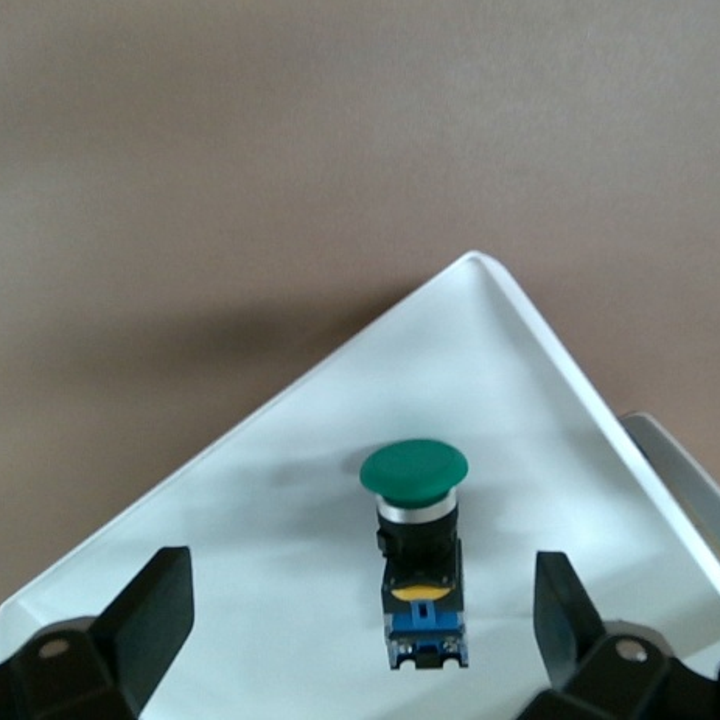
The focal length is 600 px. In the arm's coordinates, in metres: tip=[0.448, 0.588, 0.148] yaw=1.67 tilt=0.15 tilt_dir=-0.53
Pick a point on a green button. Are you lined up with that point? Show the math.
Green button: pixel (417, 535)
Where the gripper would land: (388, 490)
Offset right in the picture ≈ 0.010 m
Offset up in the picture ≈ -0.017 m
Picture right, in the arm's axes = (cos(yaw), sin(yaw)) = (cos(1.67), sin(1.67)) = (-0.099, 0.995)
Picture up, in the arm's axes = (-sin(yaw), cos(yaw)) = (-0.995, -0.099)
Move = offset right · picture right + offset up · picture up = 0.010 · (-0.099, 0.995) + (-0.017) · (-0.995, -0.099) = (0.016, 0.012) m
Target = tip + move = (0.448, 0.588) + (0.016, 0.012) = (0.464, 0.600) m
Distance to move = √(0.016² + 0.012²) = 0.02000 m
Lined up (within 0.02 m)? 0.02000 ≥ 0.02, so no
